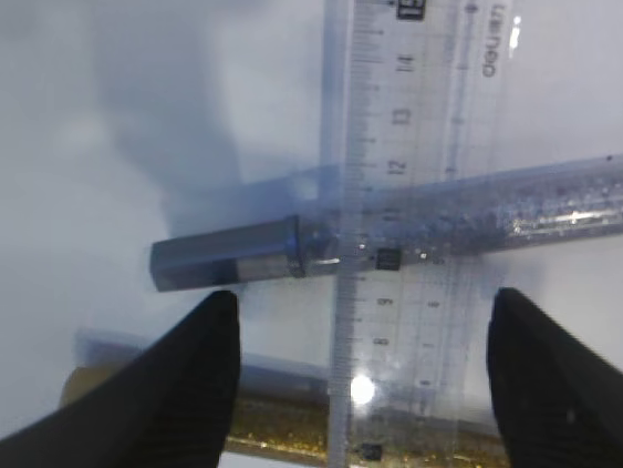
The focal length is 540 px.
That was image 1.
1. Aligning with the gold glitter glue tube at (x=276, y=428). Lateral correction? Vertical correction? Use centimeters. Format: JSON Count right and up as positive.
{"right_cm": -2.1, "up_cm": -2.9}
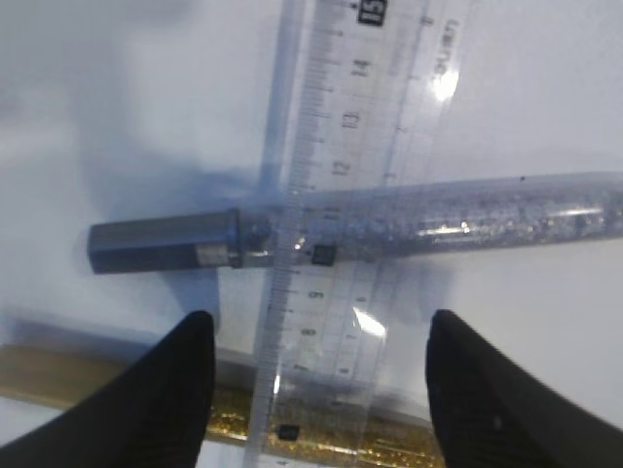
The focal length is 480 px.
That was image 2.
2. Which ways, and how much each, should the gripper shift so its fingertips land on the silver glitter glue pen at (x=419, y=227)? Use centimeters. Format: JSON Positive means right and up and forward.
{"right_cm": 2.2, "up_cm": 3.2, "forward_cm": 0.0}
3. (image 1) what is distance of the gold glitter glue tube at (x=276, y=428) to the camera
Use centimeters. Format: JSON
{"estimate_cm": 13.1}
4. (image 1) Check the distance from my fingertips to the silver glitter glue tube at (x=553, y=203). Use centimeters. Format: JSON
{"estimate_cm": 4.8}
